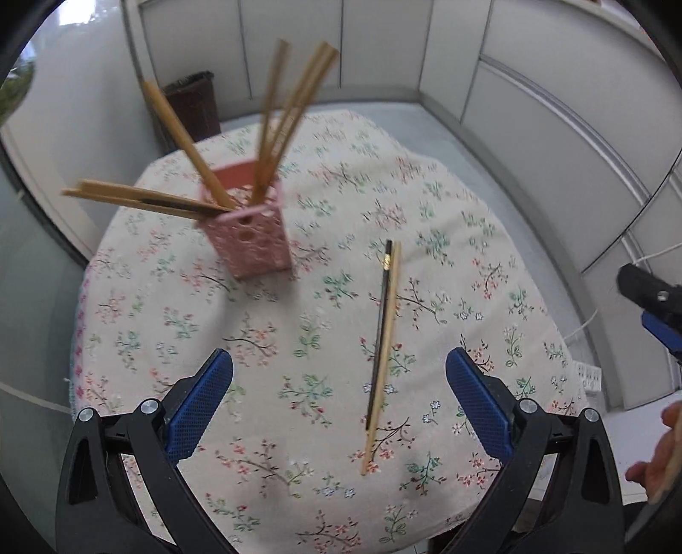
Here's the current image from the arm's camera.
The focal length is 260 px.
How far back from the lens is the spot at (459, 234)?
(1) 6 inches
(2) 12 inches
(2)
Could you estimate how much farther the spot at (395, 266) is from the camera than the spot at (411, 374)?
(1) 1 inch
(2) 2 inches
(2)
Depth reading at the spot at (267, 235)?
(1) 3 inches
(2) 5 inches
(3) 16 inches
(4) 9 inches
(4)
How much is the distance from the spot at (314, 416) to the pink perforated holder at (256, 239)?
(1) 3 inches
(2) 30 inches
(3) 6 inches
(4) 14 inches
(3)
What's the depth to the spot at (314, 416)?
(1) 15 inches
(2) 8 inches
(2)
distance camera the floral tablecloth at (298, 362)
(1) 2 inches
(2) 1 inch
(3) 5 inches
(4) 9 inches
(4)
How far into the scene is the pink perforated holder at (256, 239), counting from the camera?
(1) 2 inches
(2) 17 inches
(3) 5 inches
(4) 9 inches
(4)
